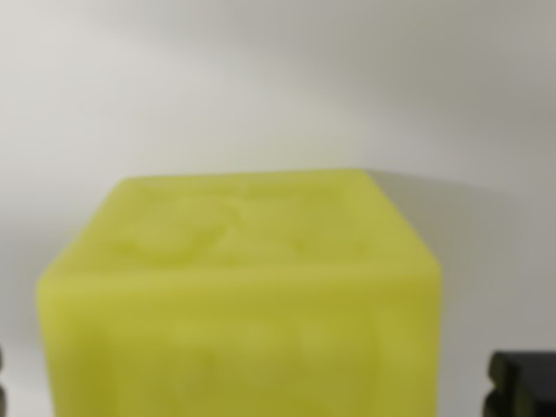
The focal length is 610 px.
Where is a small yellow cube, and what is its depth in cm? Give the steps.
Pixel: (239, 323)
Opposite edges: (43, 330), (437, 330)
Size in the image = 437 - 43 = 394 px
Actual size ≈ 5.6 cm
Distance = focal length * actual size / size in the image = 610 * 5.6 / 394 = 8.7 cm
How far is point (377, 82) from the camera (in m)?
0.13
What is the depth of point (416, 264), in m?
0.09
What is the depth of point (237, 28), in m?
0.12
